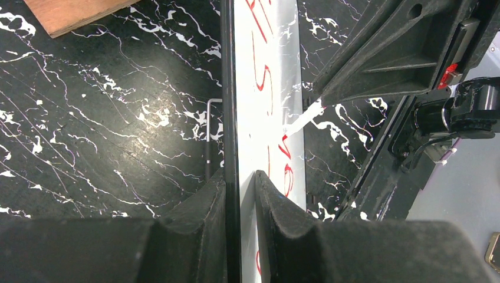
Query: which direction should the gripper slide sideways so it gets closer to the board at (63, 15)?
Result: Left.
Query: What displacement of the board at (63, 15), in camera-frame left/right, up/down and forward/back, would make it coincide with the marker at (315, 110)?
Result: 11.0 inches to the right, 5.1 inches down and 3.7 inches back.
